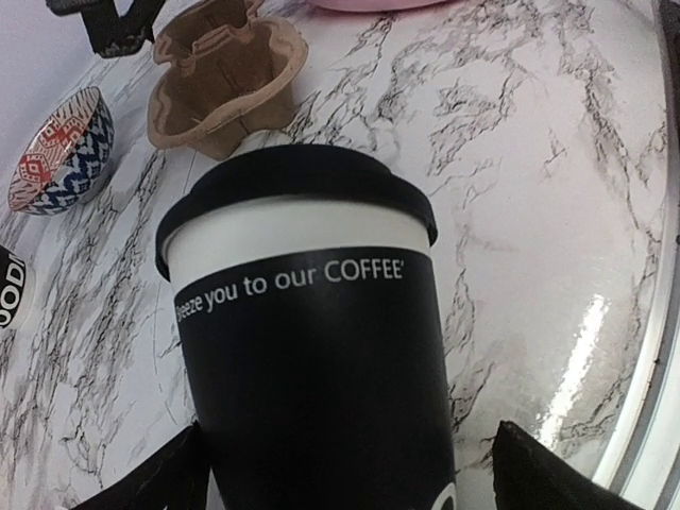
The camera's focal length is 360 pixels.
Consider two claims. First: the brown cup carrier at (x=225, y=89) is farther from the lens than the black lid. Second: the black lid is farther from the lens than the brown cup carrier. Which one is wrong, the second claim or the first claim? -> the second claim
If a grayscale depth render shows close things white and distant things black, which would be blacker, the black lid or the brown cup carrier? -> the brown cup carrier
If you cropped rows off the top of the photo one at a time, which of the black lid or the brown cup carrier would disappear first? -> the brown cup carrier
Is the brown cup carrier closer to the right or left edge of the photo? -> left
